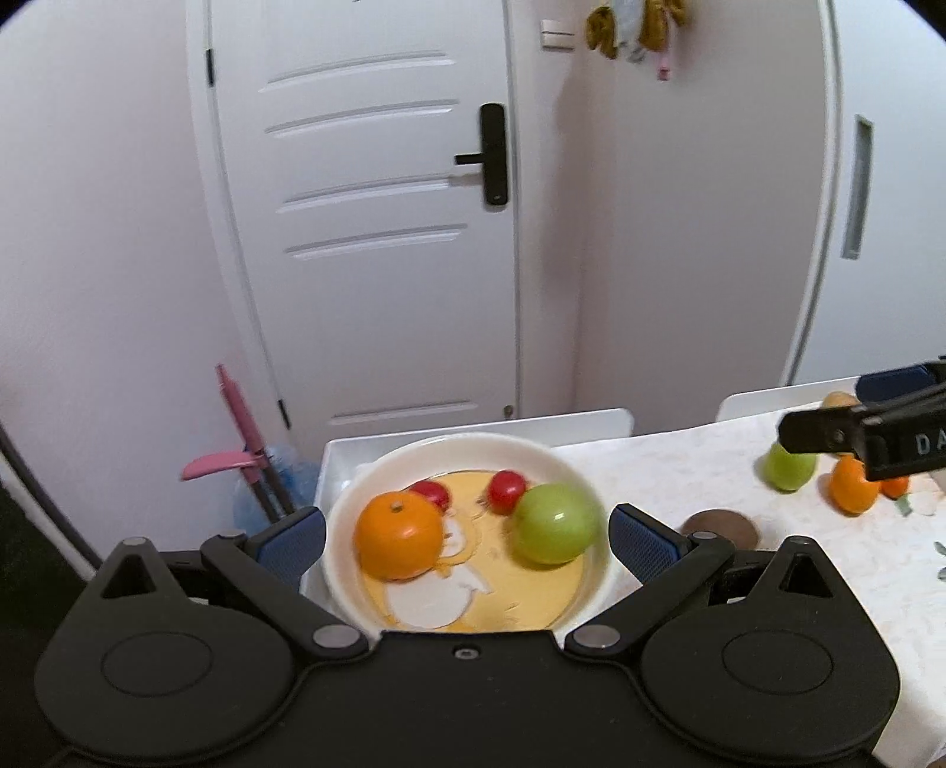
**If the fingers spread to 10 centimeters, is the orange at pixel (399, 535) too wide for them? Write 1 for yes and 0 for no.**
0

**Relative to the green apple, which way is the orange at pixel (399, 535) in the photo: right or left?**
Left

